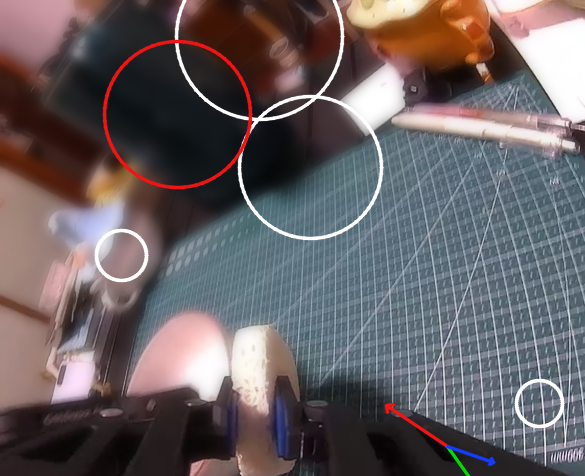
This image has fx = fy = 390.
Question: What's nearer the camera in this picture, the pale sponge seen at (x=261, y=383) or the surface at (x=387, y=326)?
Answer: pale sponge seen at (x=261, y=383)

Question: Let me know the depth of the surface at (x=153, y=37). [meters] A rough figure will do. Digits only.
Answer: 0.27

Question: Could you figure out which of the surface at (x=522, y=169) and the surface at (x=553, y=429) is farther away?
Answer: surface at (x=522, y=169)

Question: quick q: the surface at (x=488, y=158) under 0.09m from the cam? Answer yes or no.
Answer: no

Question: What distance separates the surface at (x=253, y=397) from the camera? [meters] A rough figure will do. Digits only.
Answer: 0.12

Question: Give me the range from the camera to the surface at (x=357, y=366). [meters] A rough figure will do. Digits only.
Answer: 0.22

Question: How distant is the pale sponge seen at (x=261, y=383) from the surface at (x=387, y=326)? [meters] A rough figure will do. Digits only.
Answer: 0.12

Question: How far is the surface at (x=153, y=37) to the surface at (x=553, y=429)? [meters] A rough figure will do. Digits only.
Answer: 0.36

